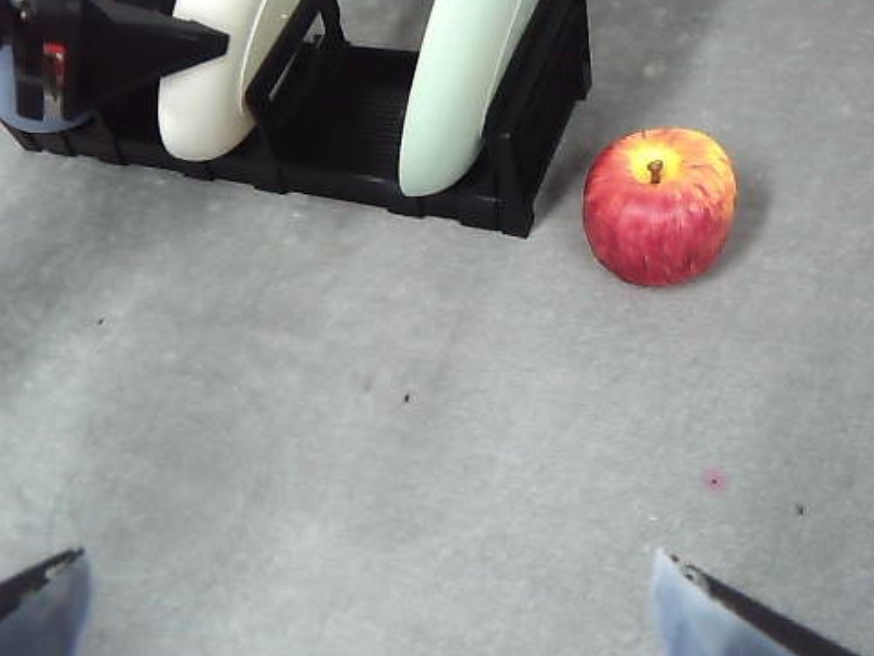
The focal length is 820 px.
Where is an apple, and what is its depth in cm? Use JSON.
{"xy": [662, 206], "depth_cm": 37.7}
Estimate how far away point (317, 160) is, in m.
0.52
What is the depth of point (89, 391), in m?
0.50
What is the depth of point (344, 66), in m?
0.54
